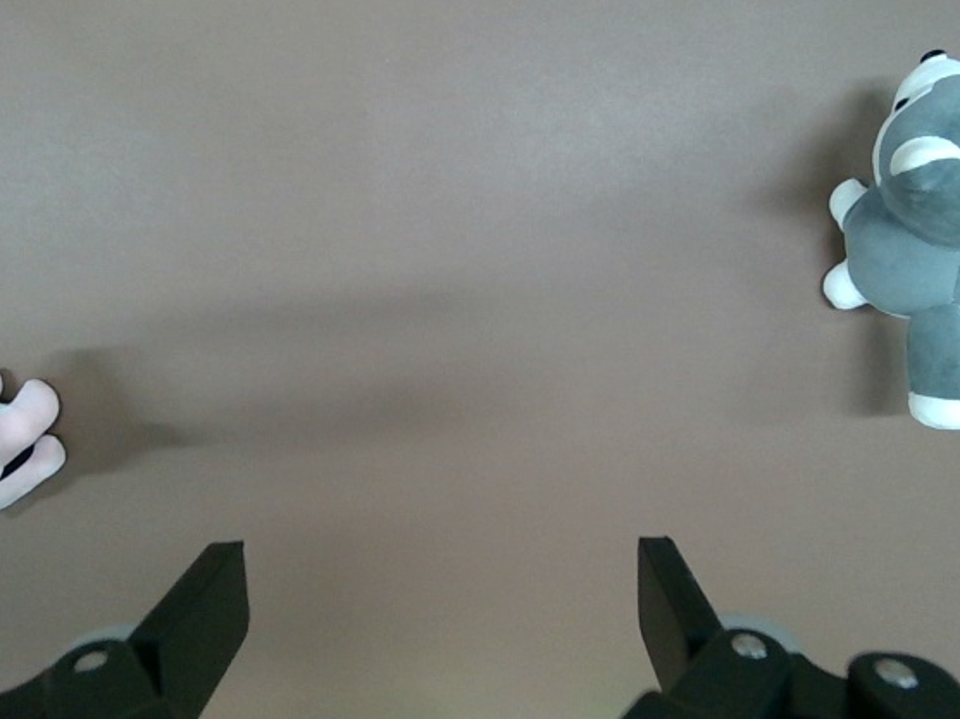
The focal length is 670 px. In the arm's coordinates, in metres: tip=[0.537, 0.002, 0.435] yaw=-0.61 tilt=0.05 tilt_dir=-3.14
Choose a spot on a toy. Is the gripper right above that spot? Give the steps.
Toy: at (952, 192)
Where the gripper would land: (490, 303)
Error right in the picture ≈ 0.308 m
Error up in the picture ≈ 0.091 m
Picture right, in the arm's axes = (cos(yaw), sin(yaw)) = (cos(-0.61), sin(-0.61)) = (0.820, -0.573)
Picture up, in the arm's axes = (-sin(yaw), cos(yaw)) = (0.573, 0.820)
Move = error right × picture right + error up × picture up = 0.308 × (0.820, -0.573) + 0.091 × (0.573, 0.820) = (0.305, -0.102) m
New position = tip + move = (0.537, 0.002) + (0.305, -0.102) = (0.842, -0.100) m
Distance to move = √(0.305² + (-0.102)²) = 0.322 m
Lined up (within 0.02 m)? 0.322 ≥ 0.02, so no
